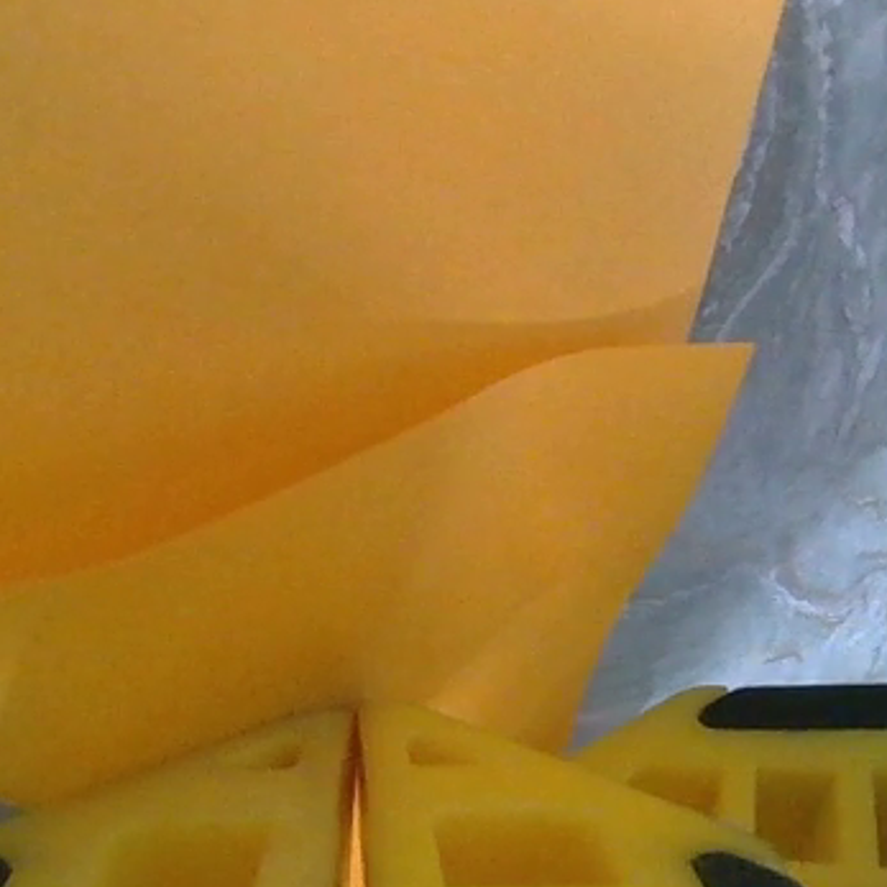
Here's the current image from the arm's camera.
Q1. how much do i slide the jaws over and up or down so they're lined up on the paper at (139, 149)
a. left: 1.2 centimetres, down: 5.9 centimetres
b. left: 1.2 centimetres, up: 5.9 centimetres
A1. b

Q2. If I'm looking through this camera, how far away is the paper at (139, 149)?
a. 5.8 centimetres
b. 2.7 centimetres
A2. a

